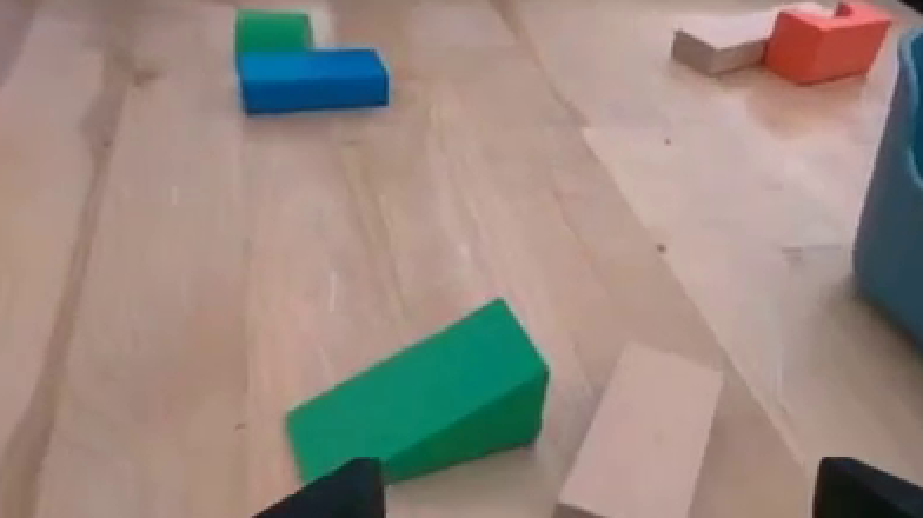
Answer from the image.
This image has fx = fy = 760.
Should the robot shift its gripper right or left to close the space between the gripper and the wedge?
Left.
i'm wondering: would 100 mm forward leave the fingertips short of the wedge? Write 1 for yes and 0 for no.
0
